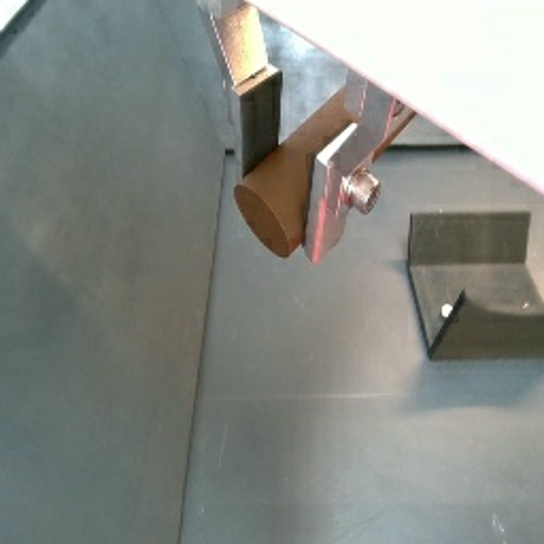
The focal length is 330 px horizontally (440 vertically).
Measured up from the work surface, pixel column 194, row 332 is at 0.015 m.
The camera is 0.276 m above the work surface.
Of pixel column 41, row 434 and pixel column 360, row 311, pixel column 360, row 311 is lower.
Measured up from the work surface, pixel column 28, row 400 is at 0.095 m.
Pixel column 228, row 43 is 0.217 m above the work surface.
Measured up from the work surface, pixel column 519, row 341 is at 0.025 m.
